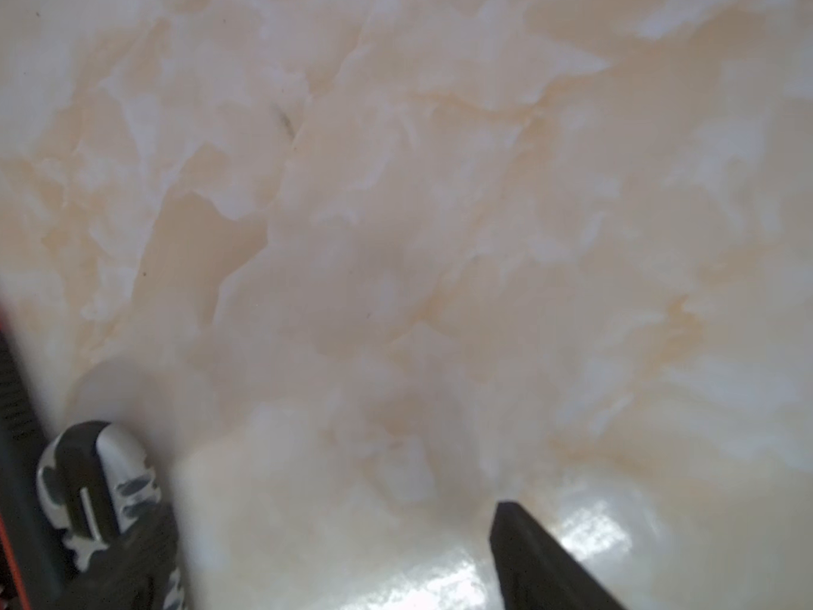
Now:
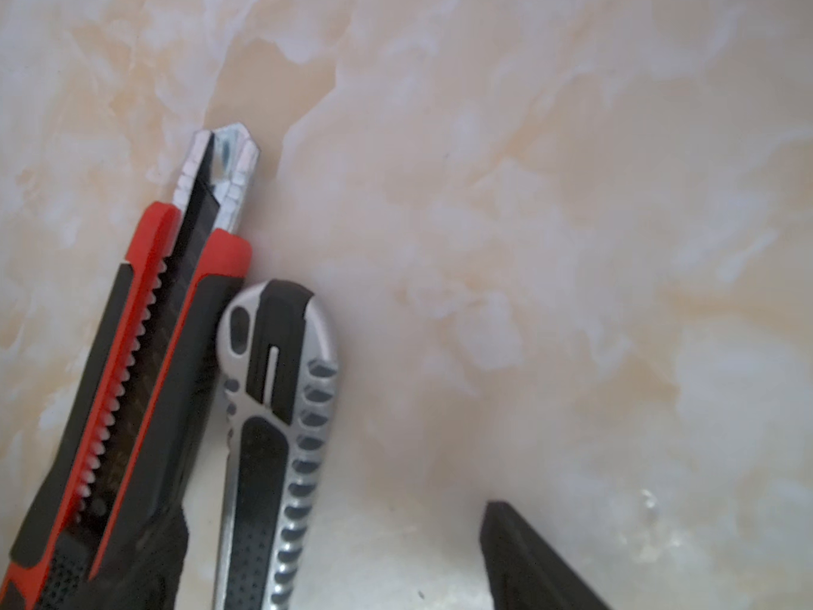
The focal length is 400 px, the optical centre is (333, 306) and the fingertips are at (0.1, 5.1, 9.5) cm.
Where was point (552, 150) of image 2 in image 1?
[458, 317]
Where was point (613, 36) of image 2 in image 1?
[506, 225]
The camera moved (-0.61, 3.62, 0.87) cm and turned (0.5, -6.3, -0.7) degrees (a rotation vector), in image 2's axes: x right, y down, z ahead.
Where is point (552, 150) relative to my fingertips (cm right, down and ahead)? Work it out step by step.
In image 1: (458, 317)
Lens distortion: small
With the camera's turn undone = (458, 317) rotated by (-0.5, 6.3, 0.7) degrees = (508, 323)
Shift in y = 323 - 150 = 173 px
Pixels from centre = 323 - 306 = 17 px
Depth = (focal length × move down - pixels from centre × move ahead) / shift = (400 × 3.62 - 17 × 0.87) / 173 = (1448 - 14.79) / 173 = 1433.21 / 173 = 8.3 cm
Right of the camera ≈ 4.6 cm
Down from the camera ≈ -3.0 cm
From the fingertips = (right, down, depth) - fingertips = (4.6, -3.0, 8.3) - (0.1, 5.1, 9.5) = (4.5, -8.1, -1.2) cm
Between the fingers? no
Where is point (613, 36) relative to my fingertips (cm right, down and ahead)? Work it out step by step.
In image 1: (506, 225)
Lens distortion: small
With the camera's turn undone = (506, 225) rotated by (-0.5, 6.3, 0.7) degrees = (562, 227)
Shift in y = 227 - 36 = 191 px
Pixels from centre = 227 - 306 = -79 px
Depth = (focal length × move down - pixels from centre × move ahead) / shift = (400 × 3.62 - (-79) × 0.87) / 191 = (1448 - (-68.73)) / 191 = 1516.73 / 191 = 7.9 cm
Right of the camera ≈ 5.6 cm
Down from the camera ≈ -5.0 cm
From the fingertips = (right, down, depth) - fingertips = (5.6, -5.0, 7.9) - (0.1, 5.1, 9.5) = (5.5, -10.1, -1.6) cm
Between the fingers? no
